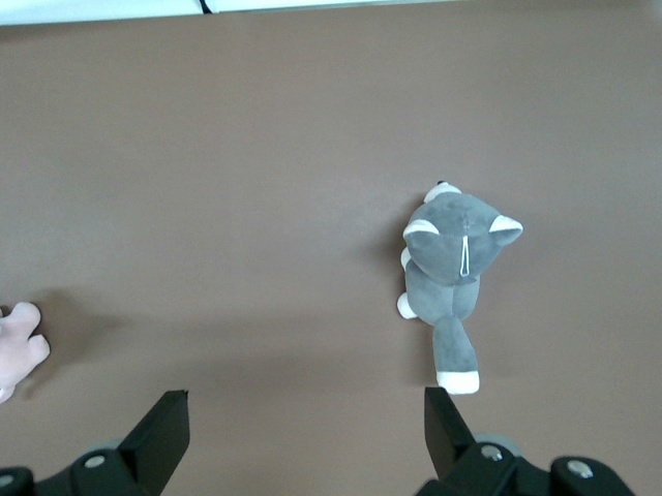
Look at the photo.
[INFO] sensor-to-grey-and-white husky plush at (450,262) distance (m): 0.476
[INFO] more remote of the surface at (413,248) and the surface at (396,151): surface at (396,151)
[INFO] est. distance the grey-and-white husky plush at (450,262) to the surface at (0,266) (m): 0.670
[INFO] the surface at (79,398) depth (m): 0.614
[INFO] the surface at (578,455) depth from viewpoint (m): 0.615
